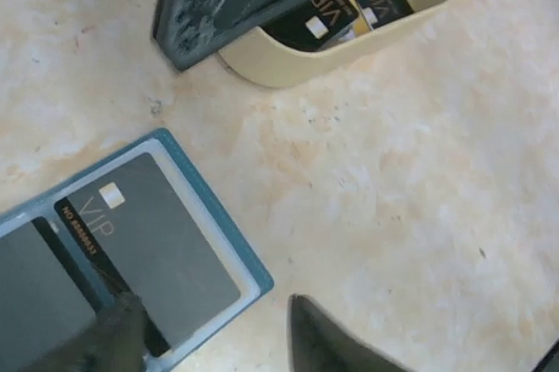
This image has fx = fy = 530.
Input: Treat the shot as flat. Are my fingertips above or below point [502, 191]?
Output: In the shot, the fingertips are below point [502, 191].
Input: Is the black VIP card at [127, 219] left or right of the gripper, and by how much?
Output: Estimate: 4.0 cm to the left.
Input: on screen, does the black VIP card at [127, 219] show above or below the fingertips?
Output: In the image, the black VIP card at [127, 219] is above the fingertips.
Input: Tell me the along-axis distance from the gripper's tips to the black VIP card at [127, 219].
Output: That'd be 8.4 cm.
